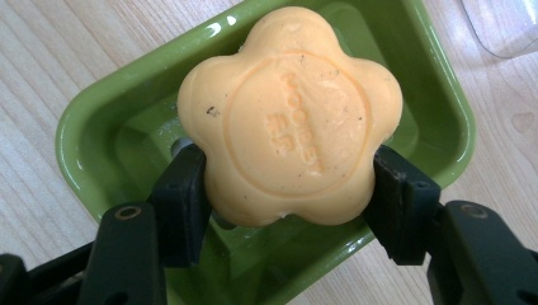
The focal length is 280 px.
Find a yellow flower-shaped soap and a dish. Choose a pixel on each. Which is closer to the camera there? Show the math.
Yellow flower-shaped soap: pixel (289, 106), depth ≈ 5.8 cm
Dish: pixel (260, 264), depth ≈ 10.8 cm
Depths: 5.8 < 10.8
Closer: yellow flower-shaped soap
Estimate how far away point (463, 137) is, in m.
0.092
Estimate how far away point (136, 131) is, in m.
0.103
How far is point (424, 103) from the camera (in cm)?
10.0
